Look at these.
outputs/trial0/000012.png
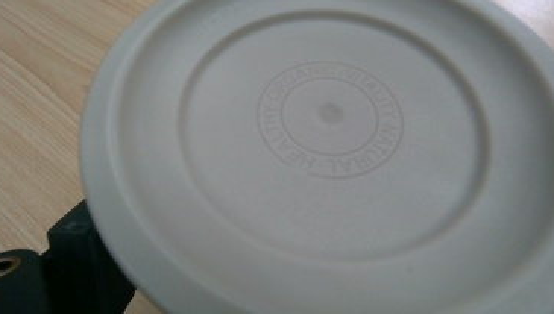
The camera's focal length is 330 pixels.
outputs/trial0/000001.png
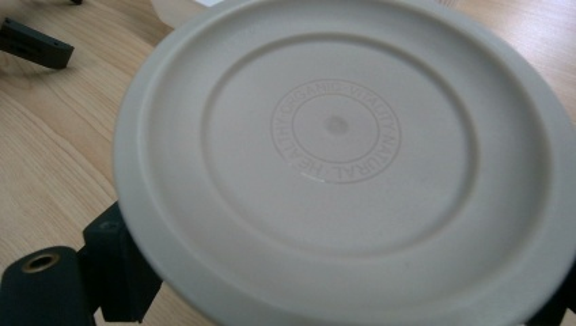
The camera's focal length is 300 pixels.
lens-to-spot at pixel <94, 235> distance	6cm
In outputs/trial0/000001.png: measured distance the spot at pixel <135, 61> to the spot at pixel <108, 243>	22cm
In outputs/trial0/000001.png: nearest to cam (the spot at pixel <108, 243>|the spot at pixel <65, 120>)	The spot at pixel <108, 243>
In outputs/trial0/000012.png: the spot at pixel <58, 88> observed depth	18cm
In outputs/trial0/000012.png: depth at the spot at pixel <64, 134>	16cm
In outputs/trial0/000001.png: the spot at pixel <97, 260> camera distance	6cm
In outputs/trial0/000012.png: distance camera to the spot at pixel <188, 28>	9cm
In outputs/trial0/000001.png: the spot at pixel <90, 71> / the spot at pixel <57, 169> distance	9cm
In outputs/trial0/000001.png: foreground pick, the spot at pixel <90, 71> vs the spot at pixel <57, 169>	The spot at pixel <57, 169>
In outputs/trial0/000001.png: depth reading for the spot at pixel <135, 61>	24cm
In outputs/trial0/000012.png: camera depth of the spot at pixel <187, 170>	7cm
